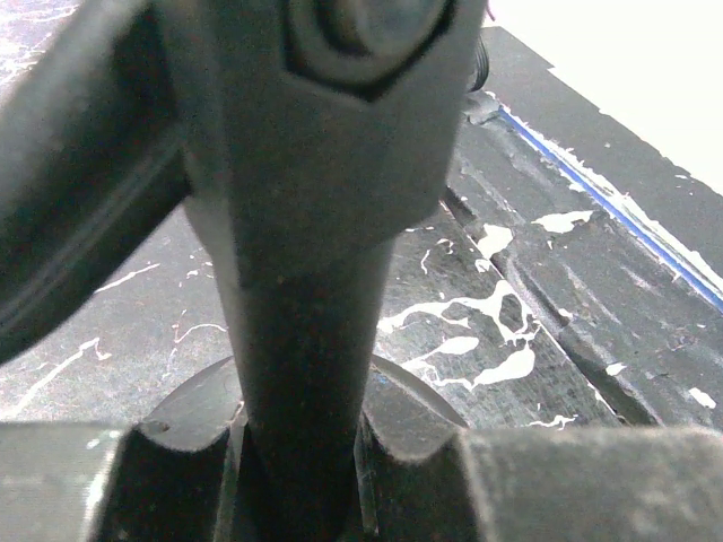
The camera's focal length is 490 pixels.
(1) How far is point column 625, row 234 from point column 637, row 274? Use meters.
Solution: Approx. 0.024 meters.
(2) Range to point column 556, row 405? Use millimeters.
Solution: Approx. 172 millimeters.
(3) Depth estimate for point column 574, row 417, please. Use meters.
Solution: Approx. 0.170 meters.
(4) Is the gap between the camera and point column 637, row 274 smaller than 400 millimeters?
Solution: Yes.
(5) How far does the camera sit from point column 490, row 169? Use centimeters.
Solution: Approx. 25.9 centimeters.
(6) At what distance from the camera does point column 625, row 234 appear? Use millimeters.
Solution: Approx. 233 millimeters.
